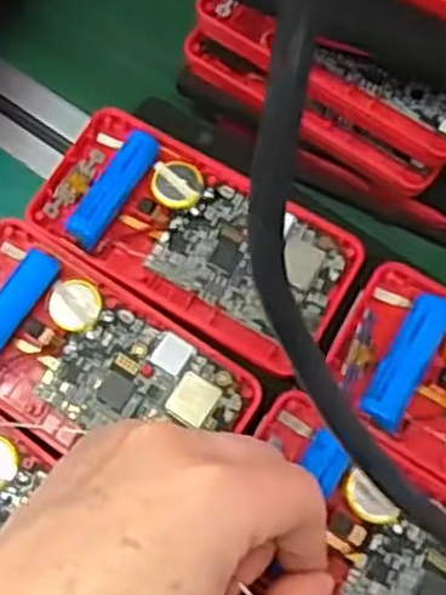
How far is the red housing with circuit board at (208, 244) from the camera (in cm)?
31.4
